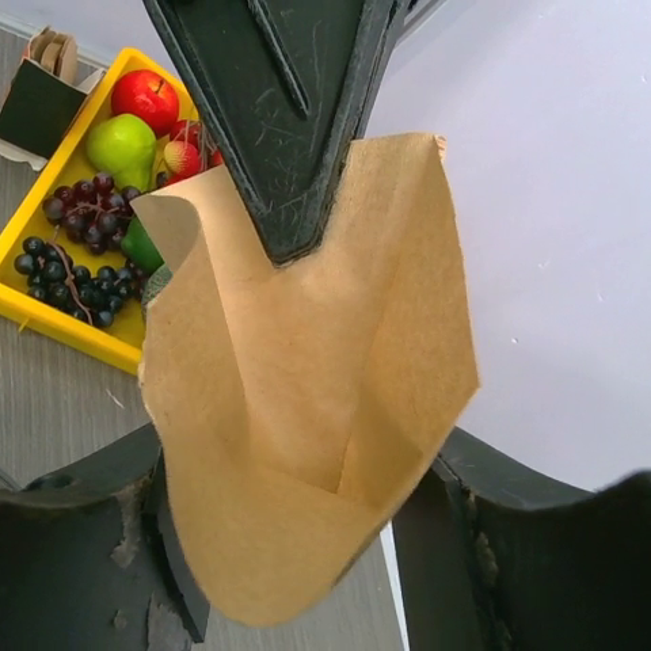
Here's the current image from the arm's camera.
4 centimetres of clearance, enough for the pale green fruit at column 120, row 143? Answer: nope
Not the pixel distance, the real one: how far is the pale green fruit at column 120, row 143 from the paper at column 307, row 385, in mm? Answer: 513 millimetres
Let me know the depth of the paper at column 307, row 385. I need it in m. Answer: 0.132 metres
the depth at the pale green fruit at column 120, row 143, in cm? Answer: 55.5 centimetres
